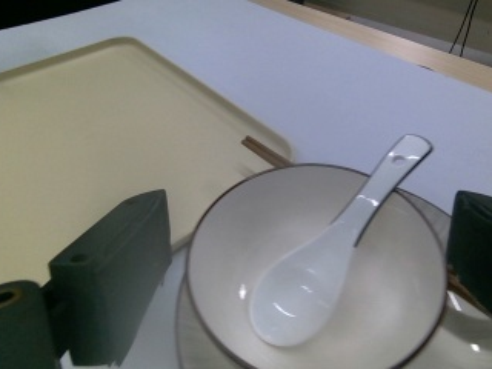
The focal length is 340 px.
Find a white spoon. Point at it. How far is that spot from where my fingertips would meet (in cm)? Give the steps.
Where the fingertips would meet: at (304, 203), depth ~ 11.2 cm
White spoon: at (337, 246), depth ~ 17.7 cm
Ahead = object depth - fingertip depth = 17.7 - 11.2 = 6.5 cm
Right of the fingertips ~ 2.3 cm
Down from the fingertips ~ 2.7 cm
Straight-line distance = sqrt(ahead**2 + right**2 + down**2) = sqrt(6.5**2 + 2.3**2 + 2.7**2) = 7.4 cm
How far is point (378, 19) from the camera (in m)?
1.522
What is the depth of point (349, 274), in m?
0.186
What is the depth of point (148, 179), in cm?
28.9
